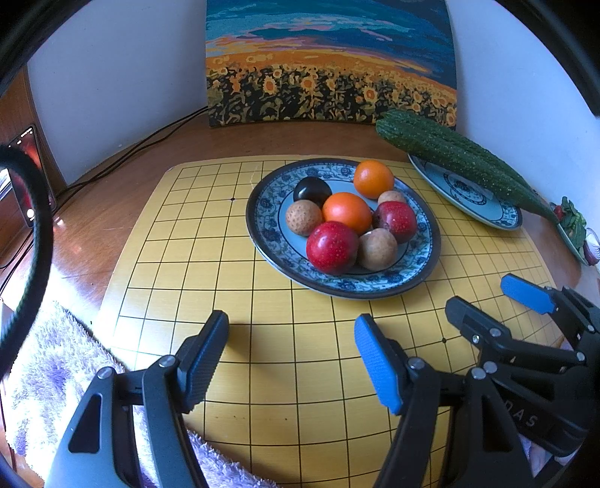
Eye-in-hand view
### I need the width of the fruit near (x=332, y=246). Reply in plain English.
roughly 28 mm

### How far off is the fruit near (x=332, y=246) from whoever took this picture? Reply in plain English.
119 mm or so.

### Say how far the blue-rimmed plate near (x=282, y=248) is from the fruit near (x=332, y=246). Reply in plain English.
Straight line: 40 mm.

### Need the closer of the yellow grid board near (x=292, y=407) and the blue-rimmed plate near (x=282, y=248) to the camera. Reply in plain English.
Going with the yellow grid board.

